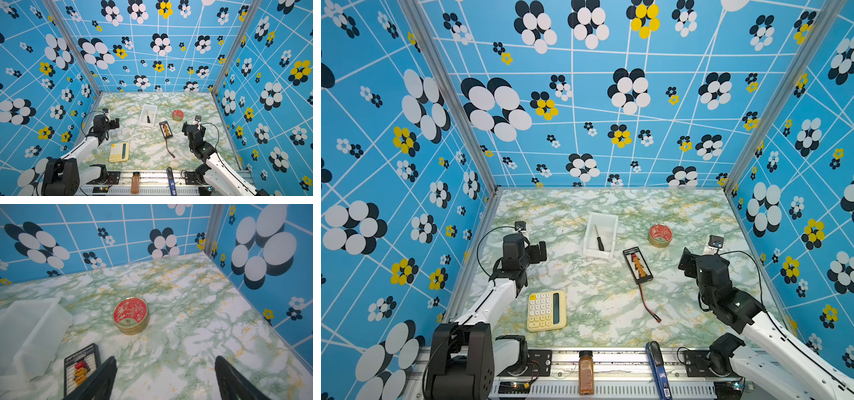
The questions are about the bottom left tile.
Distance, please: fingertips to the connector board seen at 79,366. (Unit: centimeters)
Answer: About 24.6 centimeters.
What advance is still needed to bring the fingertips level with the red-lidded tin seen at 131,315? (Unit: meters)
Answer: About 0.184 meters.
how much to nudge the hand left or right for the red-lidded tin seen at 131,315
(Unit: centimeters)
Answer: 8.6 centimeters left.
